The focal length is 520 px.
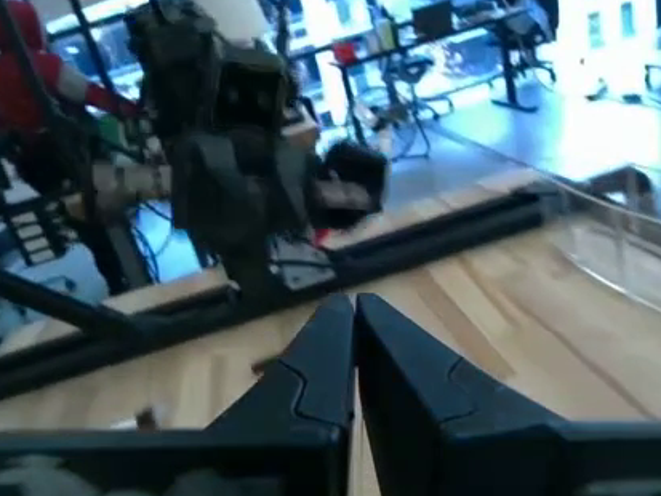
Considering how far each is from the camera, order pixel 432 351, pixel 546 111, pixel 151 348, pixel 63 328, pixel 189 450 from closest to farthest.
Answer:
pixel 189 450 < pixel 432 351 < pixel 151 348 < pixel 63 328 < pixel 546 111

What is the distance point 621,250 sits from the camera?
1.528 ft

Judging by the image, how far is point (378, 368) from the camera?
3.31 inches

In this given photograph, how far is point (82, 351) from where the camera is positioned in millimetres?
550

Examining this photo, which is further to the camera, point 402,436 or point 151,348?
point 151,348

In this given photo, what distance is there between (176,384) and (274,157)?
10.75 inches

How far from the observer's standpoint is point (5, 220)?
1.530m

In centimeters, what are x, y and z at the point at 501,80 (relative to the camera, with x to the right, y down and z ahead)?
(146.0, -143.3, 445.0)

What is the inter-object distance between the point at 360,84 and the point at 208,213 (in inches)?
147.11

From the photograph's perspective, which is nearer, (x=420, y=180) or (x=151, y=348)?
(x=151, y=348)

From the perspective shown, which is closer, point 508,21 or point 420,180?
point 420,180

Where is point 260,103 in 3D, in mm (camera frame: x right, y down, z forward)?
(-45, -92, 327)

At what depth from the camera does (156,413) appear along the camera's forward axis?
0.446 meters

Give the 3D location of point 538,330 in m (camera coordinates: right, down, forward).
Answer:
(0.163, 0.064, 0.416)

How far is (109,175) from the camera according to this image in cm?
28.2

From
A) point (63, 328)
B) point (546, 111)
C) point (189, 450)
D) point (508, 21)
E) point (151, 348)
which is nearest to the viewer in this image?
point (189, 450)

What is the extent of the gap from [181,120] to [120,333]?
275 millimetres

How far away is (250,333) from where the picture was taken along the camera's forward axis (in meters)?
0.530

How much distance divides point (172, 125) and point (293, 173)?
116 millimetres

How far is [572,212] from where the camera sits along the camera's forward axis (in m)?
0.537

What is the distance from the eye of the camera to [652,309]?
1.318ft

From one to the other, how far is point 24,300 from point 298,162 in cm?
36.1

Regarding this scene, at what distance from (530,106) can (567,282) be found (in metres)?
4.062
